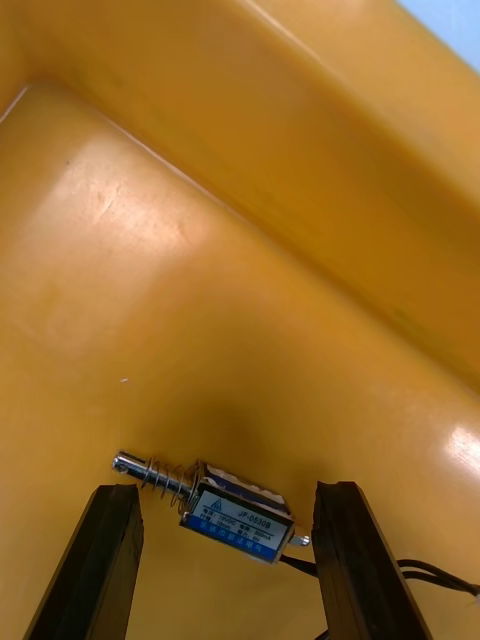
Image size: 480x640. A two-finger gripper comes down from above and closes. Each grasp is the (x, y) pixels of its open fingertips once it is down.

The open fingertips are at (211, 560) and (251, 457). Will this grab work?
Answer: Yes

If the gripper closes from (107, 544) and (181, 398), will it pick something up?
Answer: No

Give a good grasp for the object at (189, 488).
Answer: [[203, 568], [258, 449]]

